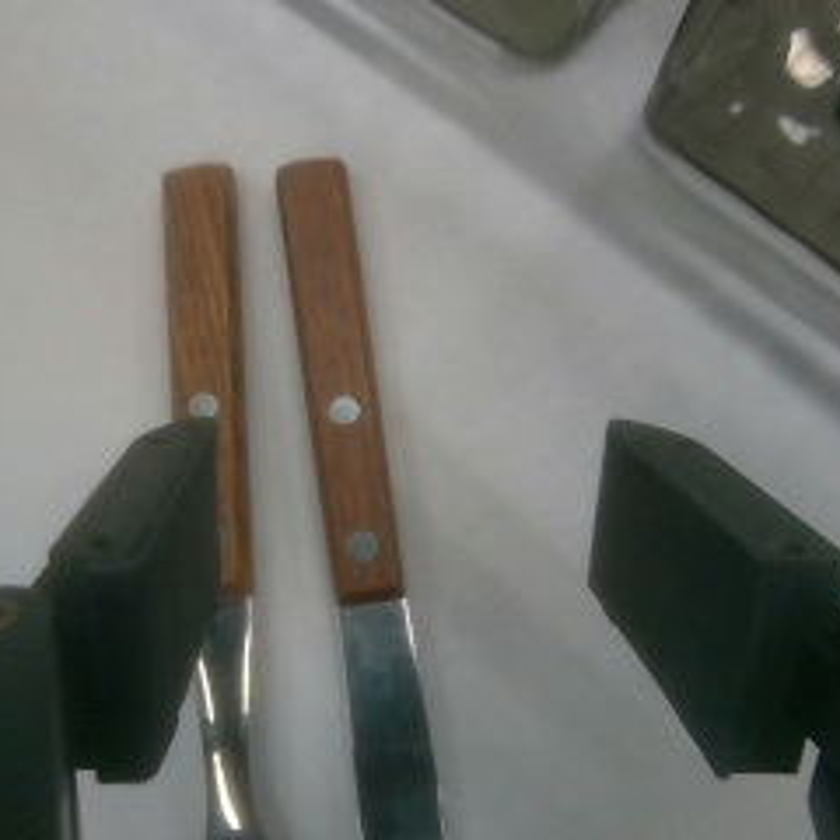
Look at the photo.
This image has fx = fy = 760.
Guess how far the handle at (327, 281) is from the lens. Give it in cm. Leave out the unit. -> 16.2
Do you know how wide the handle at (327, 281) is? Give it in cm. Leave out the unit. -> 1.3
